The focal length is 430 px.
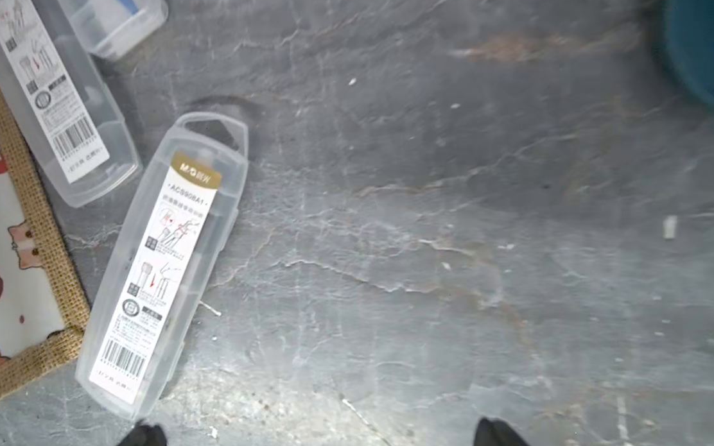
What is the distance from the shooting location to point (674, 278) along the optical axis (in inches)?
7.49

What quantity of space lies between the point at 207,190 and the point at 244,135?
0.028m

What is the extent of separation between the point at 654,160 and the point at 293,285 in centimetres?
16.2

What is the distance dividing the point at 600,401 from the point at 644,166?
0.309 ft

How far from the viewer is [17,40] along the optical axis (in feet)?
0.617

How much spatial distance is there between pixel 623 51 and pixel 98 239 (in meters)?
0.255

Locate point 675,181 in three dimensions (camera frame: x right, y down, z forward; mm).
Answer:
(129, -16, 187)

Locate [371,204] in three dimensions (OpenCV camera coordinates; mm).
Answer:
(5, -8, 198)

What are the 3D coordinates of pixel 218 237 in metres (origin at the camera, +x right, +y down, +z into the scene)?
(-0.064, 0.006, 0.191)

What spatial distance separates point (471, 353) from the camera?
7.89 inches

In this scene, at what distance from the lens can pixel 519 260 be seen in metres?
0.195

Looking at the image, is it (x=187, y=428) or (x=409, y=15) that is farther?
(x=187, y=428)

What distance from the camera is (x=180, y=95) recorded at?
20.2 centimetres

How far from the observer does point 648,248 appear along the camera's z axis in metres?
0.190

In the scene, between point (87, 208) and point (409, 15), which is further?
point (87, 208)

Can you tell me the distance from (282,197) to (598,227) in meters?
0.138

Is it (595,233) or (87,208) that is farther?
(87,208)

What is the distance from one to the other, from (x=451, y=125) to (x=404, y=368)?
105 mm

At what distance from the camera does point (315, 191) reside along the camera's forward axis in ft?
0.656

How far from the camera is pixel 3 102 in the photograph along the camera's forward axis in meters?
0.205

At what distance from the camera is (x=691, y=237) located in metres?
0.188
